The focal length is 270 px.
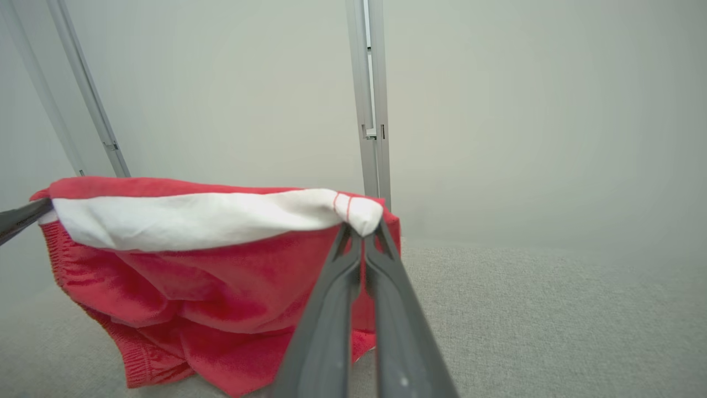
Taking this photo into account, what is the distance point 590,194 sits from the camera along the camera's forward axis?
0.574 metres

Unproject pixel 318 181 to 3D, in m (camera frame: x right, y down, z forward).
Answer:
(-0.099, -0.048, 0.787)

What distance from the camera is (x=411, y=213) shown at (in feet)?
2.407

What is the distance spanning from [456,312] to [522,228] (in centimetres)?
47.5

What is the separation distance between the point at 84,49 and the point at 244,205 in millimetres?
1272

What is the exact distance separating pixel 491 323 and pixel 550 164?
469 millimetres

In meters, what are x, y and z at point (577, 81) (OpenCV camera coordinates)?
(0.431, -0.223, 0.510)

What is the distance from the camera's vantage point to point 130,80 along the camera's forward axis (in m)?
0.878

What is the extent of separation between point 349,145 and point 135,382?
0.608 m

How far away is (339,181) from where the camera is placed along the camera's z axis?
76.9 centimetres

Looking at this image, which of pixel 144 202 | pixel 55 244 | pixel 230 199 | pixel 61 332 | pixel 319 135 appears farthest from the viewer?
pixel 319 135

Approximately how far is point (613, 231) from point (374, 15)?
0.709m

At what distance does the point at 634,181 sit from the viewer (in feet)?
1.762

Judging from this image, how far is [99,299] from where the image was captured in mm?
199

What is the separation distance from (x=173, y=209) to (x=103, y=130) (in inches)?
47.80

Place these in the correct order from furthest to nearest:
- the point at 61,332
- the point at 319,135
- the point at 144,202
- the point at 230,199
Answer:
the point at 319,135 > the point at 61,332 > the point at 144,202 > the point at 230,199

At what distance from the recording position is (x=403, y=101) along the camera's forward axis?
63.2 cm

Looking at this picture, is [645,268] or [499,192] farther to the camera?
[499,192]

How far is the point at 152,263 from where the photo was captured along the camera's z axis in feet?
0.580

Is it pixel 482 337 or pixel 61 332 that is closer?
pixel 482 337

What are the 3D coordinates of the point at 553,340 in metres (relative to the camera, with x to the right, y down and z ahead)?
(0.181, 0.130, 0.241)

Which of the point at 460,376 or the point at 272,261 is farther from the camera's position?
the point at 460,376

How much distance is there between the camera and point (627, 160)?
52.8cm
